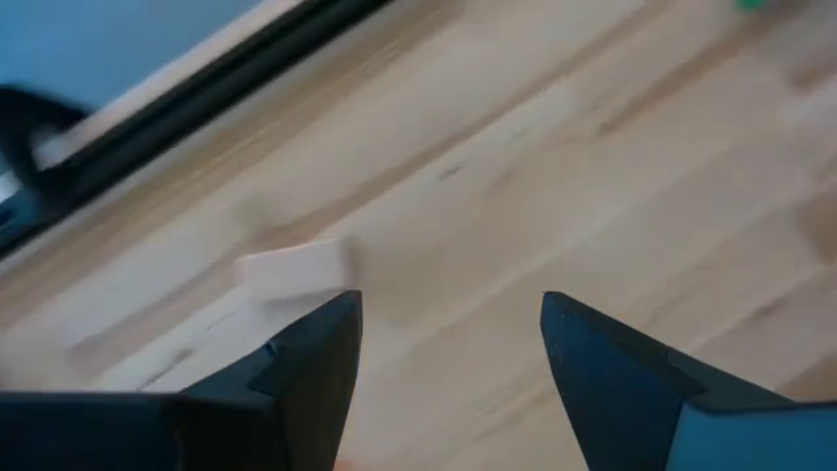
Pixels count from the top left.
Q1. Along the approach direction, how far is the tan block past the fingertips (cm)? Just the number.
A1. 12.7

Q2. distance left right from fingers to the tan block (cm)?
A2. left 8.4

